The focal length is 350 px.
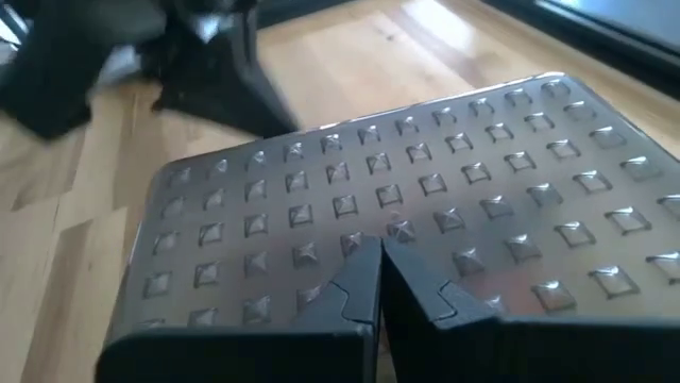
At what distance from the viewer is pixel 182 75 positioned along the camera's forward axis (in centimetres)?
17.8

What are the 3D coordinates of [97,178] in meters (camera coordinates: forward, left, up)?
(0.184, 0.133, 0.008)

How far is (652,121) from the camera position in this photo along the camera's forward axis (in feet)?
0.516

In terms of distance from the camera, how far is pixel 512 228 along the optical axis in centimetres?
13.1

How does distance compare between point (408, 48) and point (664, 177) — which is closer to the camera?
point (664, 177)

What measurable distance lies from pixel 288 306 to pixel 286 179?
61 millimetres

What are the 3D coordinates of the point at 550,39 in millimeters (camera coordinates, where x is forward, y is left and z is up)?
(201, -122, 90)

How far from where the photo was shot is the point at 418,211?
0.465 feet

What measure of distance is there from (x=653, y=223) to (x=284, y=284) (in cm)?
13.9

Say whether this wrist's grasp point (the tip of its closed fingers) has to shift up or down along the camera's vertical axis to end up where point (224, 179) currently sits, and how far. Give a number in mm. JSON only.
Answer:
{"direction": "up", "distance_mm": 25}

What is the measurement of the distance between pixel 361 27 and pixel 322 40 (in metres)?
0.029

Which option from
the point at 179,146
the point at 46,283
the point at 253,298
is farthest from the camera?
the point at 179,146

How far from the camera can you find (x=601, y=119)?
157 millimetres

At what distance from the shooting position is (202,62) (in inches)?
6.86

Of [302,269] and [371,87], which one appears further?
[371,87]

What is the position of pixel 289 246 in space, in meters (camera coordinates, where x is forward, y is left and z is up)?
(0.141, 0.022, -0.022)

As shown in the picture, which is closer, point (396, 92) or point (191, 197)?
point (191, 197)

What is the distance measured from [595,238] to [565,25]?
14.8 cm

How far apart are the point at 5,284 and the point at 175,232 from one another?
81 millimetres

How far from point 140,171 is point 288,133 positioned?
8.1 cm

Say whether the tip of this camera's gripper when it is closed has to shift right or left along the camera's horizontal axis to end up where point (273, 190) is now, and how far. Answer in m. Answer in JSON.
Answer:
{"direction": "left", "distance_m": 0.043}

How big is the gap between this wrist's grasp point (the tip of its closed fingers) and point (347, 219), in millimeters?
37

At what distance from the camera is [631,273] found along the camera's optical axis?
4.56 inches

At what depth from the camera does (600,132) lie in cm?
15.3

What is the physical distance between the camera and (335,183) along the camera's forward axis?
0.157 metres

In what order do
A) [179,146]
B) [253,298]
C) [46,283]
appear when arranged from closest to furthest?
[253,298], [46,283], [179,146]

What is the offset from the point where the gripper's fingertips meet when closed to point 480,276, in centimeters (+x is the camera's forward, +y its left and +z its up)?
(1.2, -3.8, -1.1)
